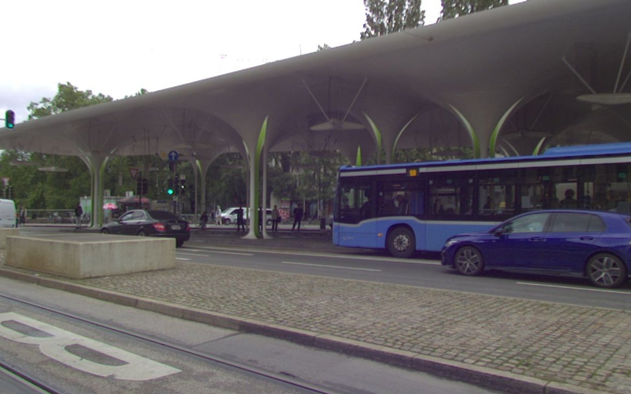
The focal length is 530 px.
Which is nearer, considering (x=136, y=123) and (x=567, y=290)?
(x=567, y=290)

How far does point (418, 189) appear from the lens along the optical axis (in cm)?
1576

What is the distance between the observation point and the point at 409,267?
42.9 feet

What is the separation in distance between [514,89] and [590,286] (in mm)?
11404

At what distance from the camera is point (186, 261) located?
12373 mm

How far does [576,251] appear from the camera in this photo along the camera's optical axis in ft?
33.1

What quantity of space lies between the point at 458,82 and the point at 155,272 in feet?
43.7

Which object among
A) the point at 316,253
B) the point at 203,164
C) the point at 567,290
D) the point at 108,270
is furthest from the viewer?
the point at 203,164

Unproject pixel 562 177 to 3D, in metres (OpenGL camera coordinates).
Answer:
(6.52, 0.51, -14.15)

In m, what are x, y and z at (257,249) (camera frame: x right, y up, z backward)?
(-2.12, -1.88, -19.38)

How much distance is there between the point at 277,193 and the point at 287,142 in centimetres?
2744

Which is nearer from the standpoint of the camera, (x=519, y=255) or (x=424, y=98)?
(x=519, y=255)

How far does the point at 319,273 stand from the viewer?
11.1 m

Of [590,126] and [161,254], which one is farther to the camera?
[590,126]

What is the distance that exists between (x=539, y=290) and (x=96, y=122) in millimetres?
29963

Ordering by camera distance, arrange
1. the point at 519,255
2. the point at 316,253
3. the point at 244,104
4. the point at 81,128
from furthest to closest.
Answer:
the point at 81,128
the point at 244,104
the point at 316,253
the point at 519,255

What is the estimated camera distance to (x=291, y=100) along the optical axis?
24.1 meters

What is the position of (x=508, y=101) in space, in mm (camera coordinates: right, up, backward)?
(7261, 3485, -20086)

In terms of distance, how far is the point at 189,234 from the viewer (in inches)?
748

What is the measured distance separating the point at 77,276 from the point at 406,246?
945cm

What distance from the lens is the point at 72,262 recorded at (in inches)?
386

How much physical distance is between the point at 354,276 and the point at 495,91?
11736mm

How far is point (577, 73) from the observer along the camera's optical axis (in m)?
17.3
